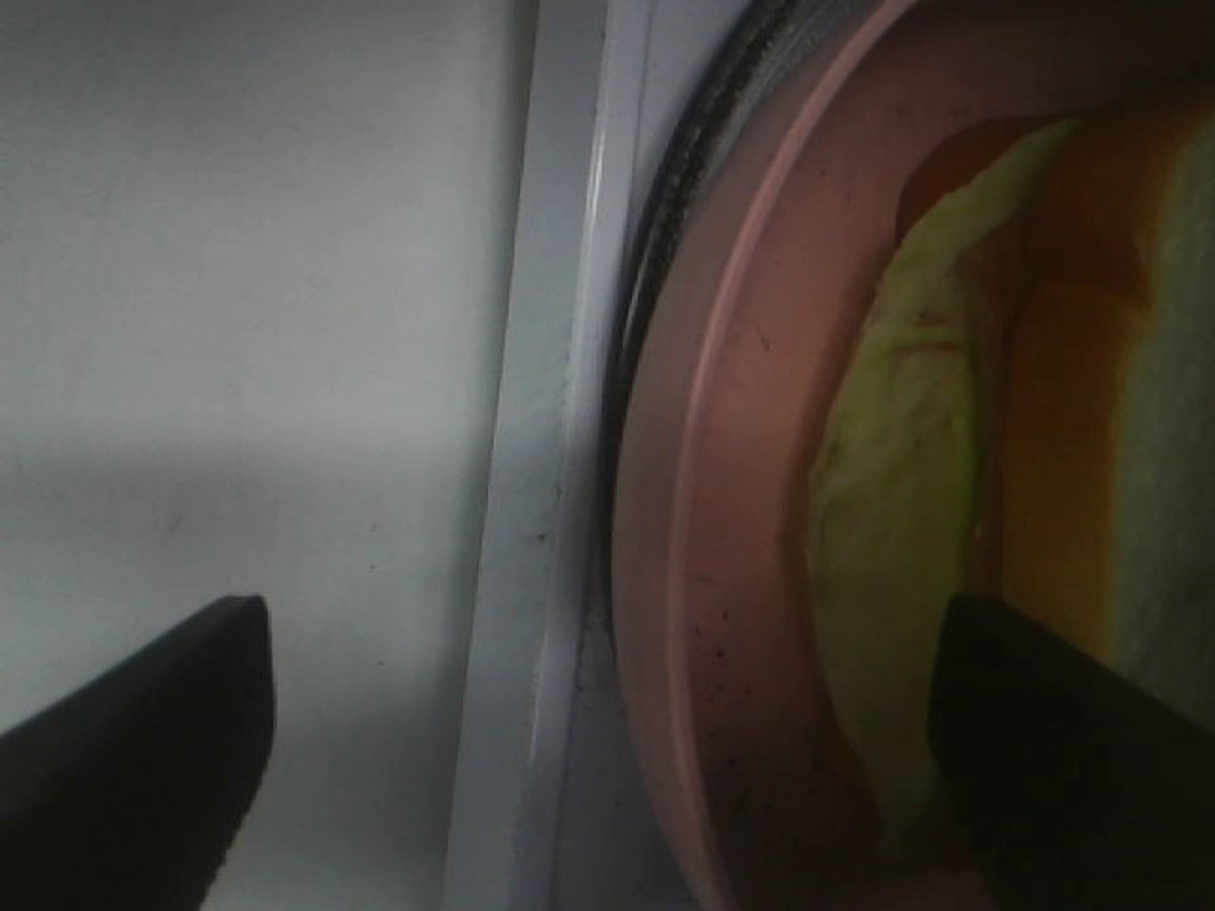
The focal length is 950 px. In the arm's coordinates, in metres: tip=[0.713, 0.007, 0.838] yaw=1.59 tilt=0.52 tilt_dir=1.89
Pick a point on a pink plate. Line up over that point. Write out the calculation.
Pink plate: at (790, 232)
Where the gripper would land: (378, 478)
Gap right in the picture ≈ 0.065 m
Gap up in the picture ≈ 0.053 m
Picture right, in the arm's axes = (cos(yaw), sin(yaw)) = (cos(1.59), sin(1.59)) = (-0.019, 1.000)
Picture up, in the arm's axes = (-sin(yaw), cos(yaw)) = (-1.000, -0.019)
Move = gap right × picture right + gap up × picture up = 0.065 × (-0.019, 1.000) + 0.053 × (-1.000, -0.019) = (-0.054, 0.064) m
New position = tip + move = (0.713, 0.007) + (-0.054, 0.064) = (0.659, 0.071) m
Length of the move = √((-0.054)² + 0.064²) = 0.084 m
Lined up before the move (within 0.02 m)? 0.084 ≥ 0.02, so no
